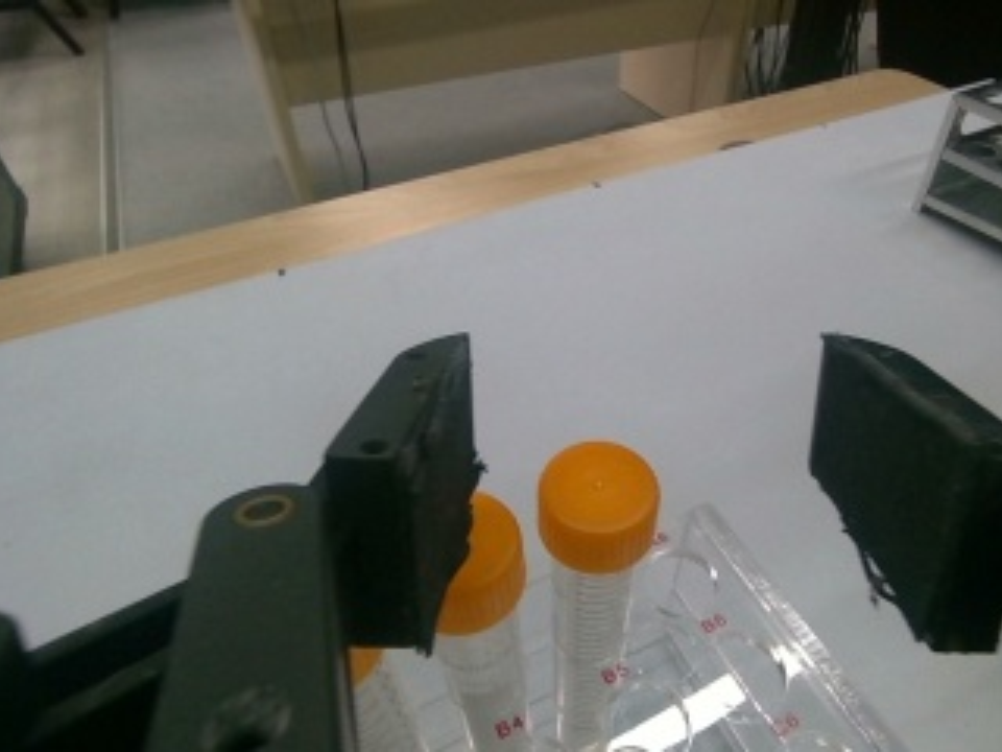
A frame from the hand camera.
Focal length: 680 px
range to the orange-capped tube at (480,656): 11.7 cm
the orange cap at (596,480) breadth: 1.9 cm
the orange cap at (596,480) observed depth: 11.6 cm
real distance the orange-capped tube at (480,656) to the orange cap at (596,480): 3.7 cm
